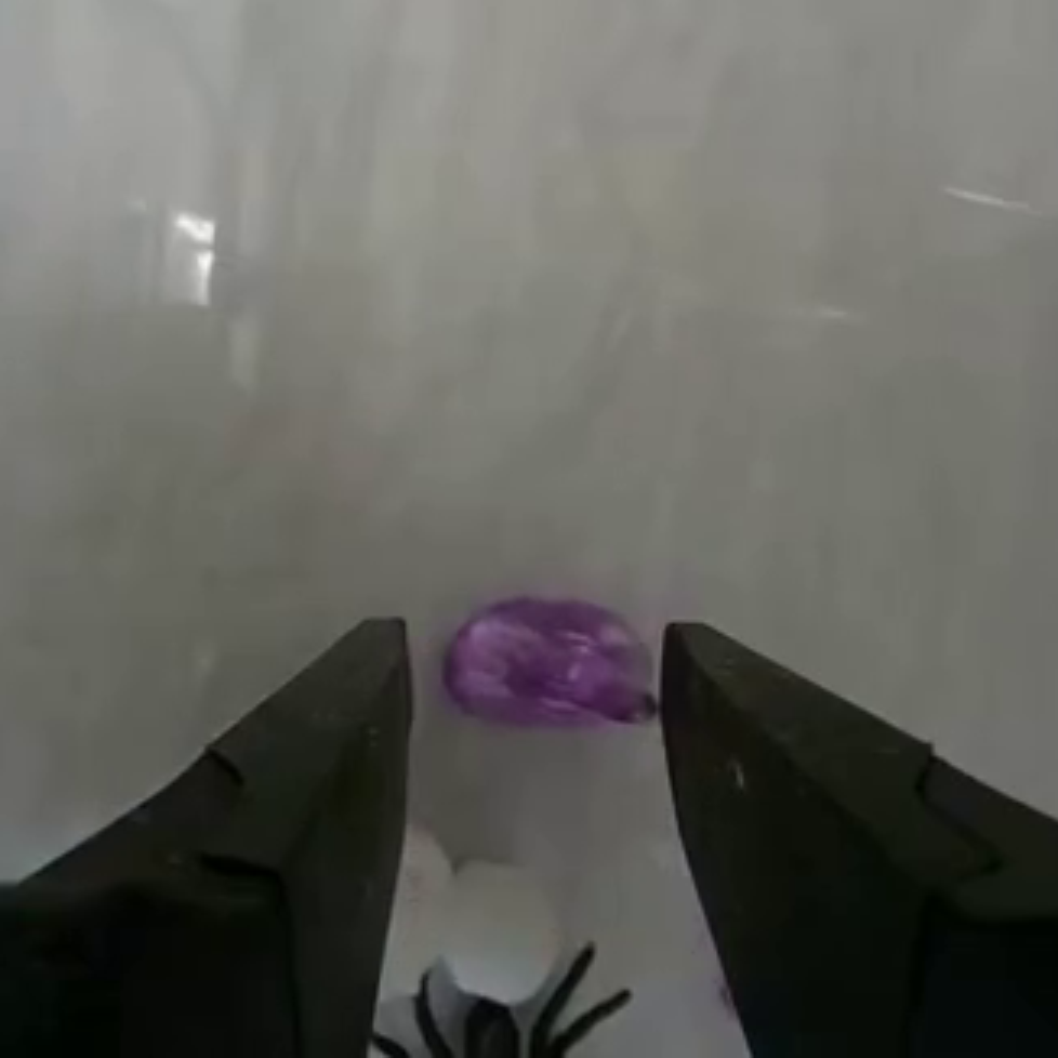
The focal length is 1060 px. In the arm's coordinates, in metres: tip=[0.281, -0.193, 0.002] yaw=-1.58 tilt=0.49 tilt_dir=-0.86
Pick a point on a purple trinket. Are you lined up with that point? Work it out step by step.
Purple trinket: pixel (550, 663)
Where the gripper would land: (536, 667)
Error right in the image ≈ 0.002 m
Error up in the image ≈ 0.000 m
Image right, in the arm's axes = (cos(yaw), sin(yaw)) = (cos(-1.58), sin(-1.58)) = (-0.009, -1.000)
Image up, in the arm's axes = (-sin(yaw), cos(yaw)) = (1.000, -0.009)
Move = error right × image right + error up × image up = 0.002 × (-0.009, -1.000) + 0.000 × (1.000, -0.009) = (0.000, -0.002) m
Target = tip + move = (0.281, -0.193) + (0.000, -0.002) = (0.281, -0.195) m
Distance to move = √(0.000² + (-0.002)²) = 0.002 m
Lined up (within 0.02 m)? 0.002 < 0.02, so yes
